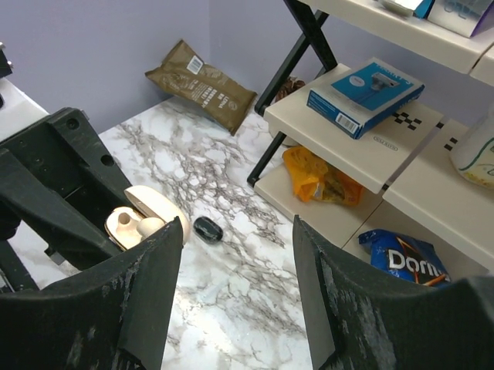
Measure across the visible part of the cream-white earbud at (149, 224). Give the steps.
Physical size ≈ 1.5 cm
Endpoints: (138, 232), (159, 218)
Size in the image = √((159 - 138)² + (232 - 218)²) = 25 px
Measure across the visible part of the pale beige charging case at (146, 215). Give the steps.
Physical size ≈ 5.1 cm
Endpoints: (106, 219), (182, 212)
Size in the image = √((182 - 106)² + (219 - 212)²) = 76 px
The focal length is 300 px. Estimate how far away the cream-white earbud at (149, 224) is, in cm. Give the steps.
Depth = focal length × physical size / size in the image = 300 × 1.5 / 25 = 18.0 cm
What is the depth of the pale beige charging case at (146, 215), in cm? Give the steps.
Depth = focal length × physical size / size in the image = 300 × 5.1 / 76 = 20.1 cm
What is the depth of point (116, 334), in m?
0.075
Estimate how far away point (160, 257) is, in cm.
11.1
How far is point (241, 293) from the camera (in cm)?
55.6
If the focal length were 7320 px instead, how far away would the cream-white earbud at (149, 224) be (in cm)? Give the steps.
Depth = focal length × physical size / size in the image = 7320 × 1.5 / 25 = 439.2 cm
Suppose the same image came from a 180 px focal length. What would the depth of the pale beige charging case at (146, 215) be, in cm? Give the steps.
Depth = focal length × physical size / size in the image = 180 × 5.1 / 76 = 12.1 cm
